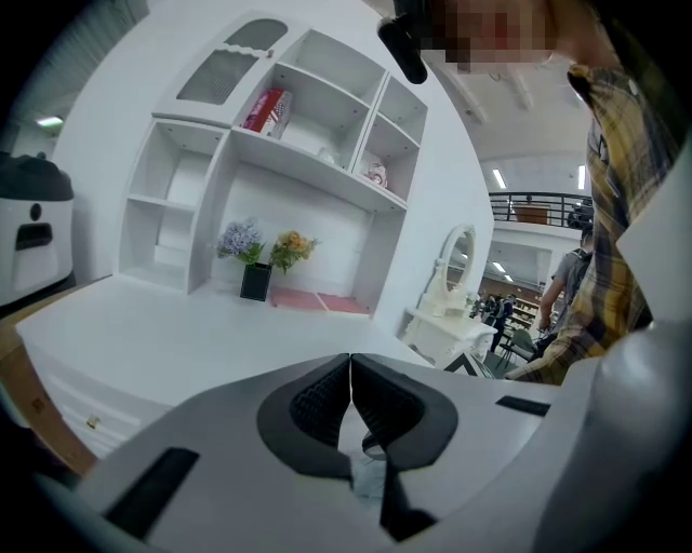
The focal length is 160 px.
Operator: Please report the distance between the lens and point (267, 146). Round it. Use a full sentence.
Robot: The range from the camera to point (267, 146) is 16 inches.
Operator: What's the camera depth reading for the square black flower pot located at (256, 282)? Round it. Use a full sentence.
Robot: The z-distance from the camera to the square black flower pot located at (256, 282) is 20 inches.
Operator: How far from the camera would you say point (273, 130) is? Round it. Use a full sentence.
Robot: From the lens, point (273, 130) is about 16 inches away.
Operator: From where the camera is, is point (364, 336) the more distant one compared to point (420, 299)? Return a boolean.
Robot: false
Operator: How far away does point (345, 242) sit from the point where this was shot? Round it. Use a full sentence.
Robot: As far as I can tell, point (345, 242) is 32 inches from the camera.
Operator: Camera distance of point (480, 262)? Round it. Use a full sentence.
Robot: The distance between the lens and point (480, 262) is 67 inches.
